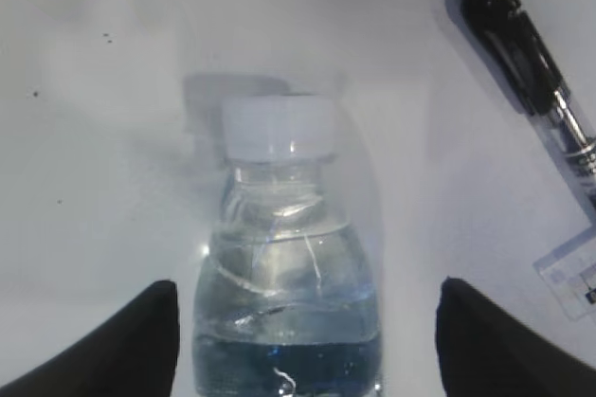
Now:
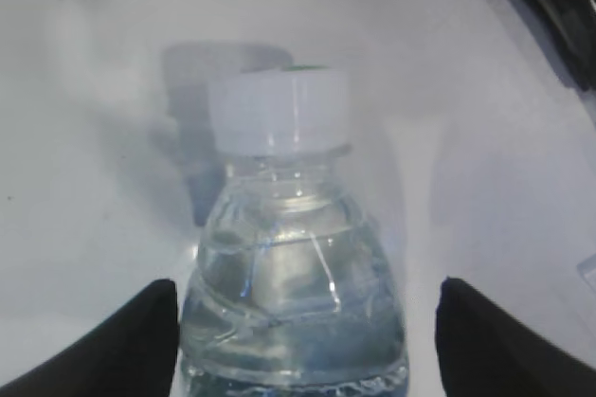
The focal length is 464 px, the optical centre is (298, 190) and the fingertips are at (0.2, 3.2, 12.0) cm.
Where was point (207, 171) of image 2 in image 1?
[219, 176]
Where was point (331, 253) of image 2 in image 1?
[320, 250]
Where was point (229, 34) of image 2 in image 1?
[240, 66]
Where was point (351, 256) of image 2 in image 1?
[337, 253]
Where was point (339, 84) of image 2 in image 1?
[327, 108]
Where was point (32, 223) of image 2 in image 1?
[72, 220]
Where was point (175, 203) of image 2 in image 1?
[192, 202]
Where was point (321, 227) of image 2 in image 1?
[312, 227]
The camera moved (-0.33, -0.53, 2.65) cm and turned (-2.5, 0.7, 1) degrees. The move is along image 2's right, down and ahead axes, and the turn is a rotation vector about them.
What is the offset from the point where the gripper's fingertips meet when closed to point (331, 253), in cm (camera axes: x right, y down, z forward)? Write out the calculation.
Match in image 1: (320, 250)
Lens distortion: small
With the camera's turn undone = (320, 250) rotated by (2.5, -0.7, -1) degrees = (315, 229)
Shift in y = 229 - 253 = -24 px
Pixels from centre = 229 - 190 = 39 px
Depth = (focal length * move down - pixels from centre * move ahead) / shift = (464 * (-0.53) - 39 * 2.65) / (-24) = (-245.92 - 103.35) / (-24) = -349.27 / (-24) = 14.6 cm
Right of the camera = (x - centre x) * depth / focal length = (331 - 298) * 14.6 / 464 = 1.0 cm
Down from the camera = (y - centre y) * depth / focal length = (253 - 190) * 14.6 / 464 = 2.0 cm
Offset = (right, down, depth) - fingertips = (1.0, 2.0, 14.6) - (0.2, 3.2, 12.0) = (0.8, -1.2, 2.6) cm
Between the fingers? no
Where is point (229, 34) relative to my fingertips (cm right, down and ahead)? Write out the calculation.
Match in image 1: (240, 66)
Lens distortion: small
With the camera's turn undone = (240, 66) rotated by (2.5, -0.7, -1) degrees = (231, 45)
Shift in y = 45 - 34 = 11 px
Pixels from centre = 45 - 190 = -145 px
Depth = (focal length * move down - pixels from centre * move ahead) / shift = (464 * (-0.53) - (-145) * 2.65) / 11 = (-245.92 - (-384.25)) / 11 = 138.33 / 11 = 12.6 cm
Right of the camera = (x - centre x) * depth / focal length = (229 - 298) * 12.6 / 464 = -1.9 cm
Down from the camera = (y - centre y) * depth / focal length = (34 - 190) * 12.6 / 464 = -4.2 cm
Offset = (right, down, depth) - fingertips = (-1.9, -4.2, 12.6) - (0.2, 3.2, 12.0) = (-2.1, -7.4, 0.6) cm
Between the fingers? no
